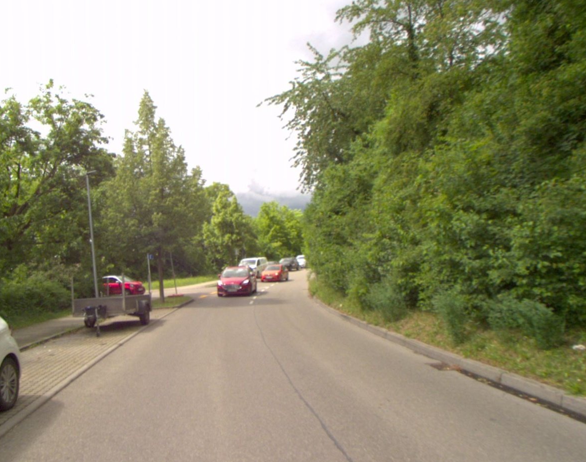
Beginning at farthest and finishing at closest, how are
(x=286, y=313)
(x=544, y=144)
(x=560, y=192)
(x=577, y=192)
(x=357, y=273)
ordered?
(x=286, y=313), (x=357, y=273), (x=544, y=144), (x=560, y=192), (x=577, y=192)

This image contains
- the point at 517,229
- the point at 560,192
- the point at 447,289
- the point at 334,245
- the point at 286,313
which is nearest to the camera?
the point at 560,192

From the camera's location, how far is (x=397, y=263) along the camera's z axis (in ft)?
36.0

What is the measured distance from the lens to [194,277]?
44715 mm

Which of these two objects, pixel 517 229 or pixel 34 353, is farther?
pixel 34 353

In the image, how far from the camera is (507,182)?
788 centimetres

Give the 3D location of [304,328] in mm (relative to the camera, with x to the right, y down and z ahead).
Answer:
(194, 2837, 13382)

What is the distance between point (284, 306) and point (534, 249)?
46.7 feet

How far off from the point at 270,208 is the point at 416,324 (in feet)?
218

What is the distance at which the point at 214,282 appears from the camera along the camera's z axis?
40570mm

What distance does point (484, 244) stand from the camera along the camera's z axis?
7.91m

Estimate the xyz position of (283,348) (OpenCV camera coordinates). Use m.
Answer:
(-0.30, 2.58, 10.00)

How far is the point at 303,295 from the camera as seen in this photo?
26.2 meters

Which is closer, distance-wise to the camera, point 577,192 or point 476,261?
point 577,192

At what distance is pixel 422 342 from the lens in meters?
9.37

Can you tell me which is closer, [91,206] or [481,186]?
[481,186]

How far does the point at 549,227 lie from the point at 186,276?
138 ft

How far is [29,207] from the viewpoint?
22.1 meters

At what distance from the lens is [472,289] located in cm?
831

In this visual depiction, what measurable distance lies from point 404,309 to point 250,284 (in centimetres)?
1504

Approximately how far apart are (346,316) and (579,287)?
8.33 m

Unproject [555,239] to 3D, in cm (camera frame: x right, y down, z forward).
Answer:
(297, 15, 636)

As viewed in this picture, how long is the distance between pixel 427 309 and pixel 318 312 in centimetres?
777
